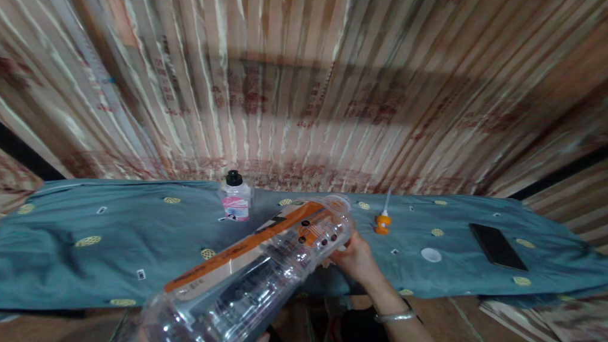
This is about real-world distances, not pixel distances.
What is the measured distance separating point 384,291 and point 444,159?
1181mm

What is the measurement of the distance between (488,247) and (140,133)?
4.514 ft

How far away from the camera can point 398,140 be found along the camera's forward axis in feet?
3.489

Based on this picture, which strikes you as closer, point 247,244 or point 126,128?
point 247,244

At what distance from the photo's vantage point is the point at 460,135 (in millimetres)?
1110

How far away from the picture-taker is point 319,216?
7.30 inches

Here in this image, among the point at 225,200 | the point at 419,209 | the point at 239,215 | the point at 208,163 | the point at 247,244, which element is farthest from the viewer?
the point at 208,163

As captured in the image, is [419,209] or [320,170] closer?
[419,209]

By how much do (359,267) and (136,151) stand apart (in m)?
1.168

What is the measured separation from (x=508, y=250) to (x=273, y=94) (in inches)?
40.38

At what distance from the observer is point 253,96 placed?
838 mm

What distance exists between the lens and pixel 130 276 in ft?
0.971

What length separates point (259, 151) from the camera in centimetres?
107.4

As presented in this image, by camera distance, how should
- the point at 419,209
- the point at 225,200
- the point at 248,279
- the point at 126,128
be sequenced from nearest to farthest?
the point at 248,279 < the point at 225,200 < the point at 419,209 < the point at 126,128

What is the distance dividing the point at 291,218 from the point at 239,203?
23.4cm

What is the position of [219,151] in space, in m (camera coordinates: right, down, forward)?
(-0.467, -0.142, 1.039)

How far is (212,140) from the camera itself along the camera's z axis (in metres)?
0.984

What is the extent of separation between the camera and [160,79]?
0.725 metres

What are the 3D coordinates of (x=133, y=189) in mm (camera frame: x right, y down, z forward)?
(-468, 65, 479)

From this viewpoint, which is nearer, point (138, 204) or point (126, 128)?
point (138, 204)

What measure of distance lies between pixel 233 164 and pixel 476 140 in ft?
4.286

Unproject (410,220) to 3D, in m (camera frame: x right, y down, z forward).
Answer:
(0.313, 0.196, 0.584)

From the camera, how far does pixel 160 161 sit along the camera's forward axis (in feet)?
3.270
